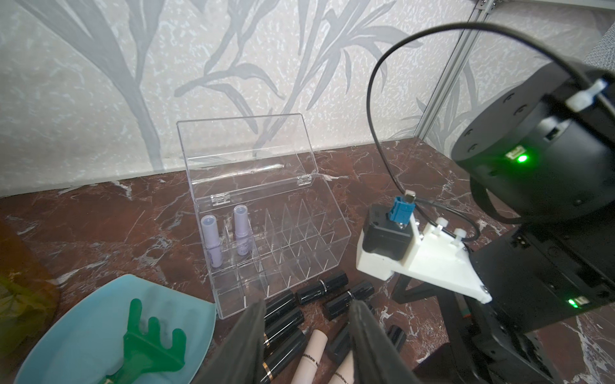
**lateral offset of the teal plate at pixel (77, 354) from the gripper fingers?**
222 millimetres to the left

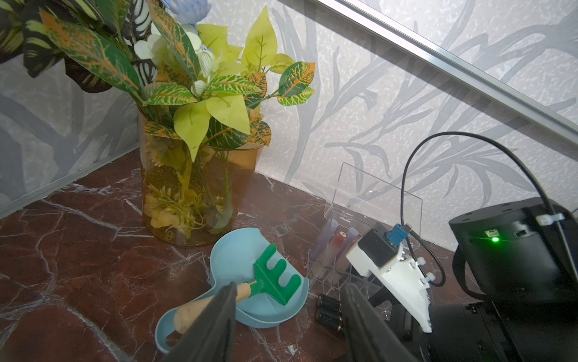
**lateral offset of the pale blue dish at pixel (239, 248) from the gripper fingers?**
78 millimetres to the left

